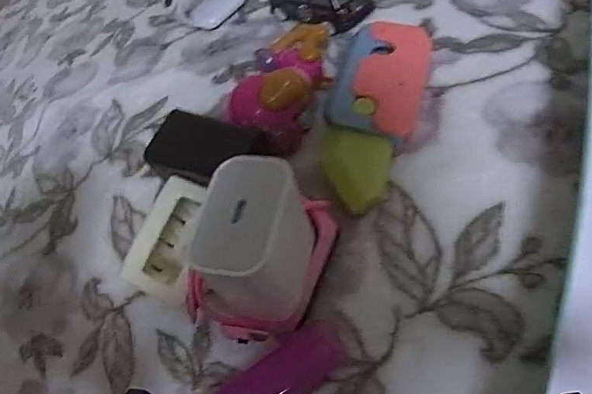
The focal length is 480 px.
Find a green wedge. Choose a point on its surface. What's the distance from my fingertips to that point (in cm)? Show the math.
Where the fingertips would meet: pixel (354, 387), depth: about 12.9 cm
Green wedge: pixel (356, 171), depth: about 19.3 cm
Forward = object depth - fingertip depth = 19.3 - 12.9 = 6.4 cm
Right of the fingertips: about 0.2 cm
Down from the fingertips: about -7.1 cm
Total distance = sqrt(forward^2 + right^2 + down^2) = sqrt(6.4^2 + 0.2^2 + (-7.1)^2) = 9.6 cm
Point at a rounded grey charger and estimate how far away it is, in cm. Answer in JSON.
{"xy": [245, 230], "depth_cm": 13.9}
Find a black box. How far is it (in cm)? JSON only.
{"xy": [194, 144], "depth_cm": 18.8}
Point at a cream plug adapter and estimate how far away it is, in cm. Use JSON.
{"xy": [160, 241], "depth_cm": 18.7}
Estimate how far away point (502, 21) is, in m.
0.231
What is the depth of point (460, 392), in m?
0.159
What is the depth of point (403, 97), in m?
0.199
